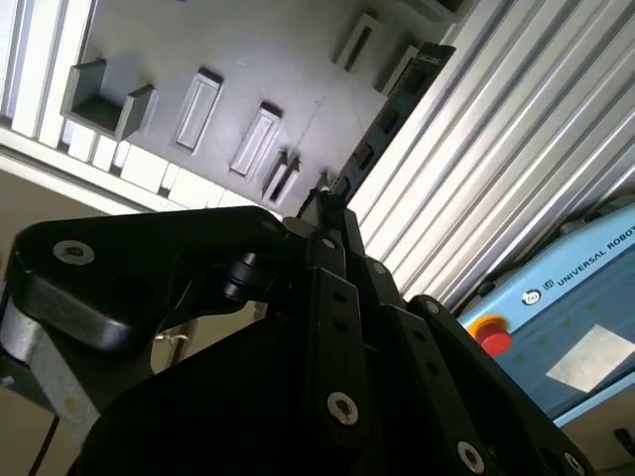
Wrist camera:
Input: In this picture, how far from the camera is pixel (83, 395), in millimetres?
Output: 60 millimetres, roughly.
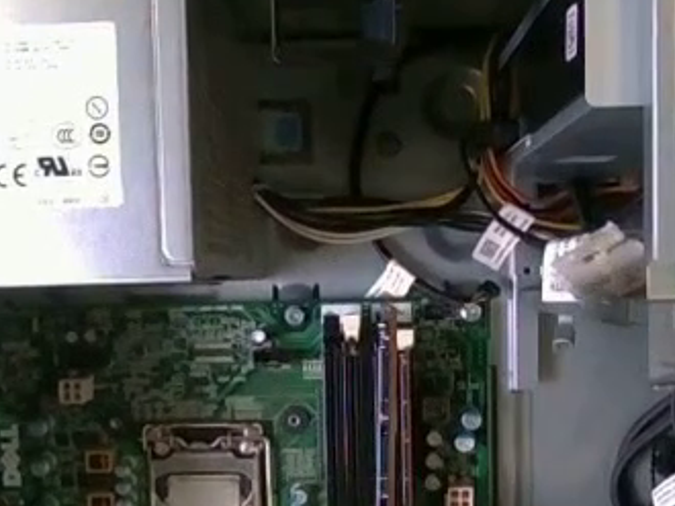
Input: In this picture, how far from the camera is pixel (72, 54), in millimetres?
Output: 193 millimetres, roughly.
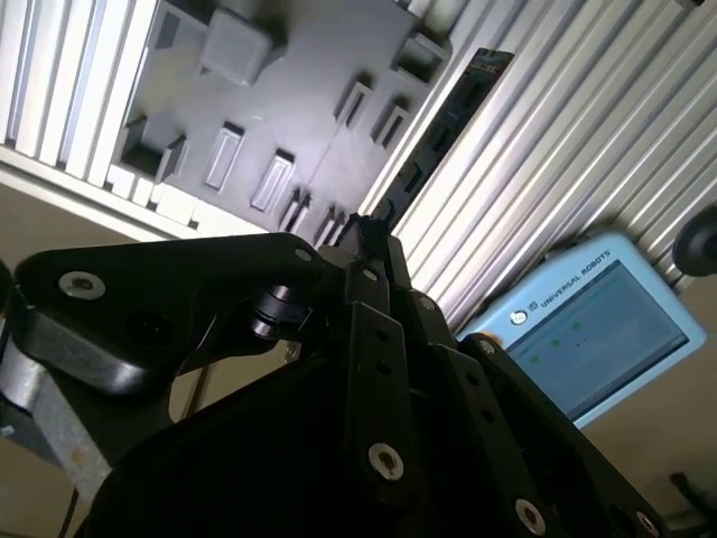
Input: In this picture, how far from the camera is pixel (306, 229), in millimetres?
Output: 415 millimetres, roughly.
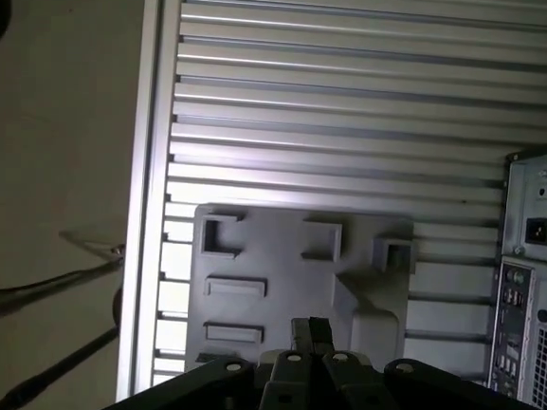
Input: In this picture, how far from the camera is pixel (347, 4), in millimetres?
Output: 375 millimetres, roughly.
